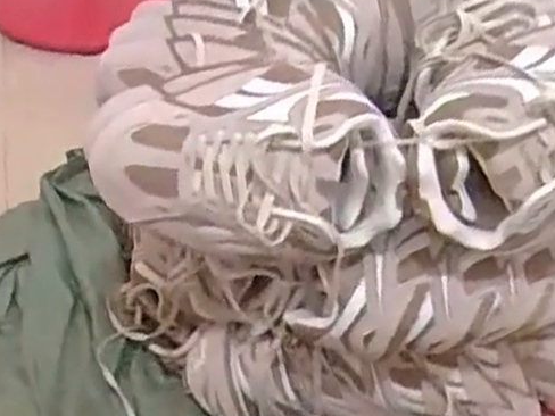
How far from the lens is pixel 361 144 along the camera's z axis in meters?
0.67

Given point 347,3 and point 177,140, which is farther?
point 347,3

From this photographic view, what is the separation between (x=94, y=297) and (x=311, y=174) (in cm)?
54.7

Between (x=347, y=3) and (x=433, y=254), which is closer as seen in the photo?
(x=433, y=254)

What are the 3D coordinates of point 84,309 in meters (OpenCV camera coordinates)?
(-0.267, 0.141, 1.099)

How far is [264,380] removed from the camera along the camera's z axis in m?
0.86

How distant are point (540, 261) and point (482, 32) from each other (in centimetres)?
20.8

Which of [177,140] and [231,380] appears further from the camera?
[231,380]

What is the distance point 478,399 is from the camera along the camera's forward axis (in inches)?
34.39

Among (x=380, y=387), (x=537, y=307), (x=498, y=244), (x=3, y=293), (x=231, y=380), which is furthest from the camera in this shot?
(x=3, y=293)

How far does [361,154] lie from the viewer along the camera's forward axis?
677mm

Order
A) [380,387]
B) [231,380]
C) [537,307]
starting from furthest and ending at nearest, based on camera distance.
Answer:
[231,380] > [380,387] > [537,307]

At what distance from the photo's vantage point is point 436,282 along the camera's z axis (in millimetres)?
719

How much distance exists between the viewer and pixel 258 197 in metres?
0.66

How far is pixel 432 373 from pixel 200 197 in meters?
0.31

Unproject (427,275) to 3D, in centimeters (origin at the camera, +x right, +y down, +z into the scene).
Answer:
(12.7, 5.8, 72.1)

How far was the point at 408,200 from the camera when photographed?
67.6 centimetres

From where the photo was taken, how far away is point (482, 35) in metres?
0.70

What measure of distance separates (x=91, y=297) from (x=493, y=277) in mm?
591

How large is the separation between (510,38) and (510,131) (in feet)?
0.34

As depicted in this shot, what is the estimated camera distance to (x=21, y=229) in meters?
1.18

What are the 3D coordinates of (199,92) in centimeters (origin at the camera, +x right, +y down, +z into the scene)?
(-7.3, -10.7, 73.9)

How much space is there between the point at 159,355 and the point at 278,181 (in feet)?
1.25
